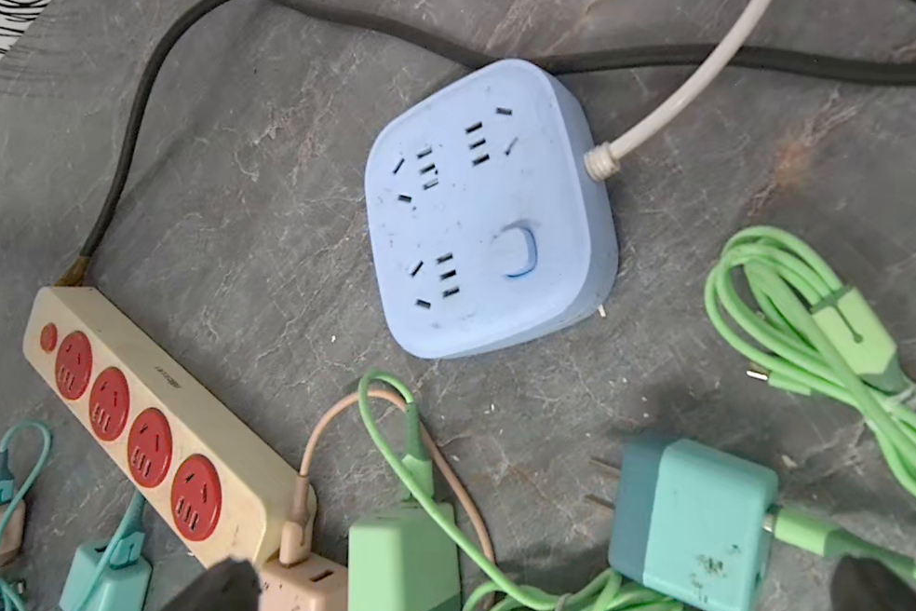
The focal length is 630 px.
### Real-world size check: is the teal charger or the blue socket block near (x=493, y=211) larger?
The blue socket block

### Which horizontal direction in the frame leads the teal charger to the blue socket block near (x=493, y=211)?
Left

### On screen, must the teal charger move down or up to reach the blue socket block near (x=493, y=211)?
Up

